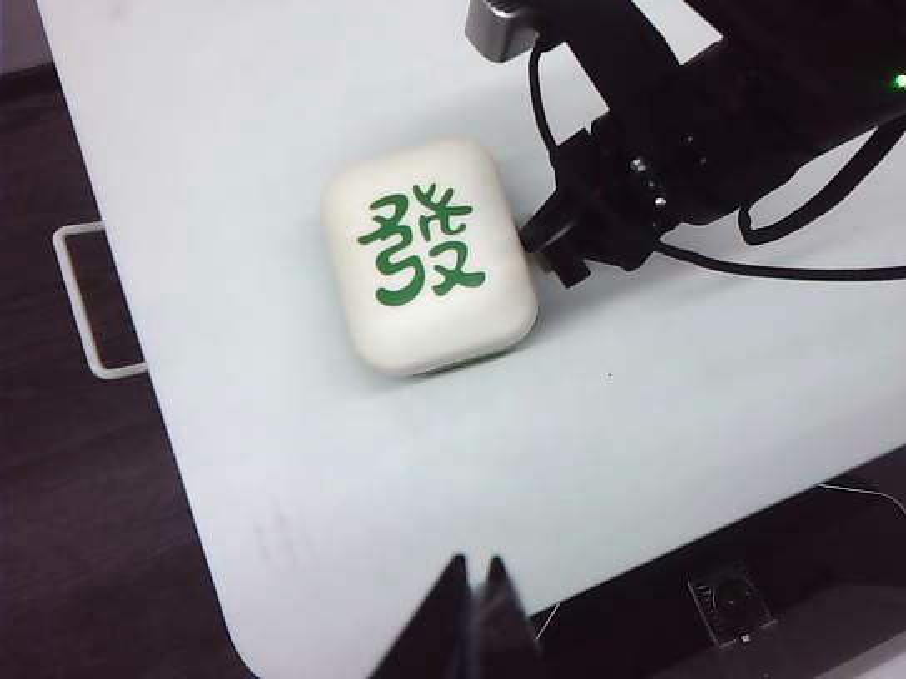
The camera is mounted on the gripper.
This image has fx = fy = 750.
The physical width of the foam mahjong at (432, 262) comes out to 8.4 centimeters.
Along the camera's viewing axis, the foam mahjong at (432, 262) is 33.8 centimeters out.
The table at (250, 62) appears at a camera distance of 42.2 centimeters.
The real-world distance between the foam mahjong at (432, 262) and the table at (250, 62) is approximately 18.1 centimeters.
